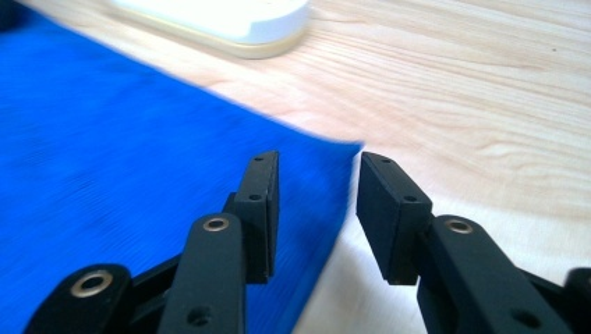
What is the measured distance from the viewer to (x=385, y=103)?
170mm

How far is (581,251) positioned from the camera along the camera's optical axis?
0.121m

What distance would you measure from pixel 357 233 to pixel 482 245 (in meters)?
0.066

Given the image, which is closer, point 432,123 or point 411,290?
point 411,290

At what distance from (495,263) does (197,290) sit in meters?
0.057

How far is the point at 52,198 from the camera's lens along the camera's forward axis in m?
0.142

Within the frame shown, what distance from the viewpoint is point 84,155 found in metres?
0.156

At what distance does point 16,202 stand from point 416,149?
19.3 cm

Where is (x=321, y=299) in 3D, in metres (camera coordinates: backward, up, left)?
(-0.114, -0.050, -0.010)

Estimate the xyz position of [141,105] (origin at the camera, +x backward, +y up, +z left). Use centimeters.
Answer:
(-17.5, 3.7, 8.9)

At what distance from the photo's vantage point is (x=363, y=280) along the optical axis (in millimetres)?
118

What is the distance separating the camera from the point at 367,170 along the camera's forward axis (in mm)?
97

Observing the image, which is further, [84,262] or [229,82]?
[229,82]

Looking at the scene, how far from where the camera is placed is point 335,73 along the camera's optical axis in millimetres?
187

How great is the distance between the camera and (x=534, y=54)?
0.619 ft

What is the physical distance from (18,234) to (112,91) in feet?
0.301

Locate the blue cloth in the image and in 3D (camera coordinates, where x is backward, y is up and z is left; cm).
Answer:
(126,139), at (-16.1, 1.5, 9.0)

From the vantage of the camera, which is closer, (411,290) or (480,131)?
(411,290)
